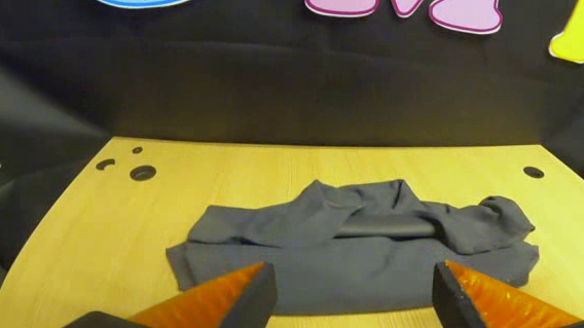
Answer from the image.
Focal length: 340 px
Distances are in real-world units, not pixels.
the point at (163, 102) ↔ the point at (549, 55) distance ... 80.6 centimeters.
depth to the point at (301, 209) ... 52.2 centimeters.
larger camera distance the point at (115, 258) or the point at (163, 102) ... The point at (163, 102).
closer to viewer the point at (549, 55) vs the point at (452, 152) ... The point at (549, 55).
